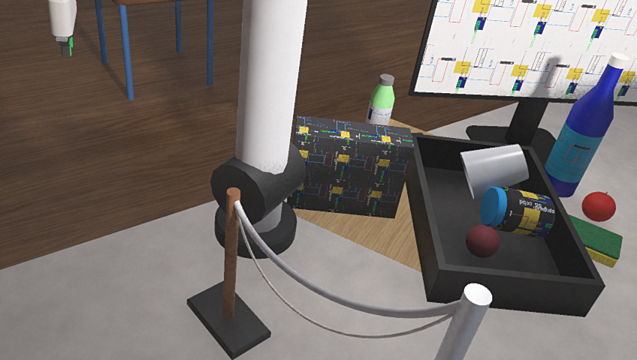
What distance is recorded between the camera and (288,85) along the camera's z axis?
0.741 metres

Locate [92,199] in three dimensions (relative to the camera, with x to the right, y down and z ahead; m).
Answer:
(-0.786, 0.066, 1.903)

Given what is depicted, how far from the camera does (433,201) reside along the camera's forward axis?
42.07 inches

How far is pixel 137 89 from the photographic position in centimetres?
252.3

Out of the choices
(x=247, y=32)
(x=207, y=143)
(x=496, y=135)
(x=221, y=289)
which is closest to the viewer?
(x=247, y=32)

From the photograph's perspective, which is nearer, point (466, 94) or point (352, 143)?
point (352, 143)

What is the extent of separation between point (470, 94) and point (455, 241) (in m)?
0.345

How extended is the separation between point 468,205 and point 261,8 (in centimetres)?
60.2

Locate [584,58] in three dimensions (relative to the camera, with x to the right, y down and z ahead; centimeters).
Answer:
(55.1, -25.2, 113.7)

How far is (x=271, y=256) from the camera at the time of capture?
2.033ft

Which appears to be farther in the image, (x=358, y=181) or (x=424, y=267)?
(x=358, y=181)

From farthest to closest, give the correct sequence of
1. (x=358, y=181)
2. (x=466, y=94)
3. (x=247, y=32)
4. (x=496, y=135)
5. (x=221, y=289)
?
1. (x=496, y=135)
2. (x=466, y=94)
3. (x=358, y=181)
4. (x=221, y=289)
5. (x=247, y=32)

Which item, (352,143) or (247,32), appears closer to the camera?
(247,32)

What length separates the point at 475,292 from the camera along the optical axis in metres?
0.404

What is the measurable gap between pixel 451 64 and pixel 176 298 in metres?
0.692

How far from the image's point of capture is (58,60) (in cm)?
264.5

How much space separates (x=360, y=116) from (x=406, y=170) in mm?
1664

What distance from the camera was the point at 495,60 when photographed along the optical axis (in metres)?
1.110

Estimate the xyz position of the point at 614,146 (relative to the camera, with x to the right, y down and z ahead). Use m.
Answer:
(0.724, -0.082, 1.340)

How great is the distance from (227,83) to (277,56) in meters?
2.035

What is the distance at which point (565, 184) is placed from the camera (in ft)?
3.671

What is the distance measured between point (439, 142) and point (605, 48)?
1.294 ft

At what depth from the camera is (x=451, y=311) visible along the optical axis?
42.6 cm
